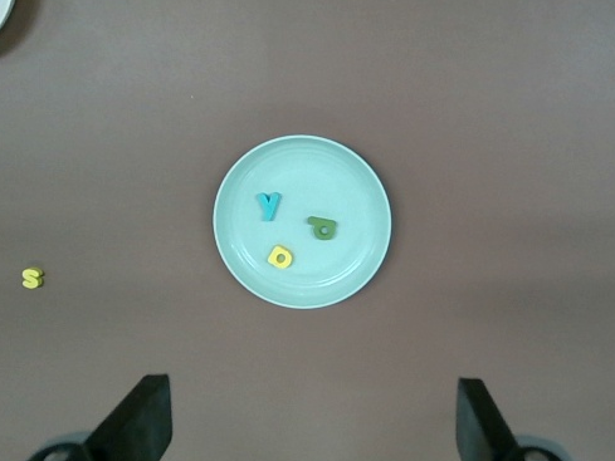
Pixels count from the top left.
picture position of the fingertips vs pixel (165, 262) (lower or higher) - lower
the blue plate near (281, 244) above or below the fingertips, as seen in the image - above
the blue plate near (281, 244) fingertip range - 41.2 cm
